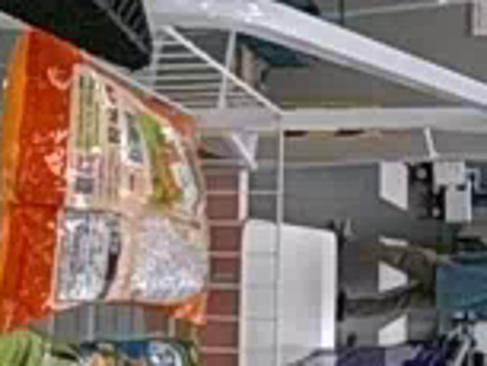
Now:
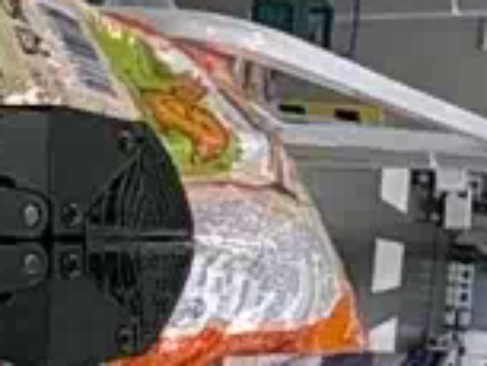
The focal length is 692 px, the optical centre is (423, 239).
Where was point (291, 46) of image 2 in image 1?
[287, 17]
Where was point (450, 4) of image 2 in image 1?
out of view
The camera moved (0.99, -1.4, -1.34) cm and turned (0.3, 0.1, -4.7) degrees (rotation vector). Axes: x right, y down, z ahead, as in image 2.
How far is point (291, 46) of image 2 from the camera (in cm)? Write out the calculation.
Match in image 1: (287, 17)
Lens distortion: small
Corrected for the turn = (287, 17) rotated by (-0.3, -0.1, 4.7) degrees = (304, 10)
Parallax in y = 10 - 46 = -36 px
Pixels from centre = 10 - 239 = -229 px
Depth = (focal length × move down - pixels from centre × move ahead) / parallax = (692 × (-1.4) - (-229) × (-1.34)) / (-36) = (-968.8 - 306.86) / (-36) = -1275.66 / (-36) = 35.4 cm
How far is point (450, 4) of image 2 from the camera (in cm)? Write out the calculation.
Match in image 1: out of view, so can't triangulate
Depth ≈ 223.3 cm
